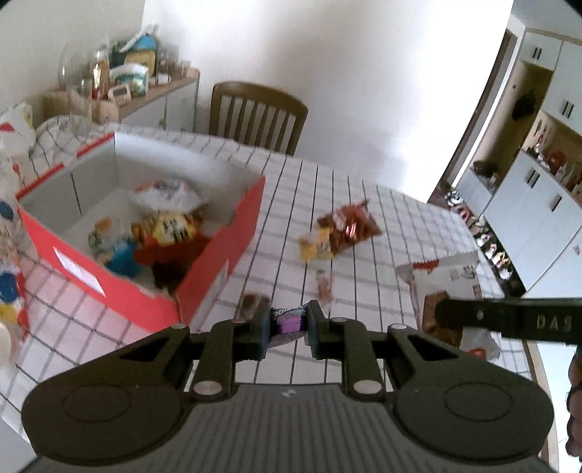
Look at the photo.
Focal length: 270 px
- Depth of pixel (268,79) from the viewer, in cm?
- 101.2 cm.
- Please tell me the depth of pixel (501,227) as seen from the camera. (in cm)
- 189.1 cm.
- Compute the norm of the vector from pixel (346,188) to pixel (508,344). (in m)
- 0.470 m.
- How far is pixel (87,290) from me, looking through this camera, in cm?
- 25.2 cm.
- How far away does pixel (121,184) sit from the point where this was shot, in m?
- 0.404 m.
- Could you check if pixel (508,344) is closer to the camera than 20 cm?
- No.
